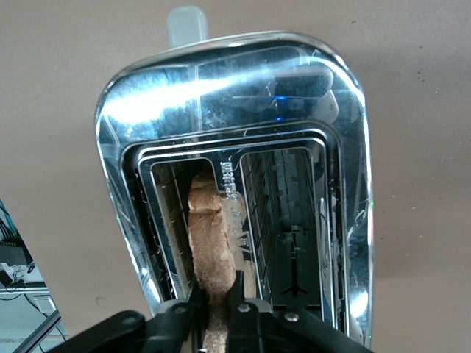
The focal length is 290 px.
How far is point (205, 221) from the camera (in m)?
0.144
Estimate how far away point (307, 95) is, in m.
0.131
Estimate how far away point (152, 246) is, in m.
0.179
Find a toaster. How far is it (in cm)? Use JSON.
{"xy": [262, 109], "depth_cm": 13.5}
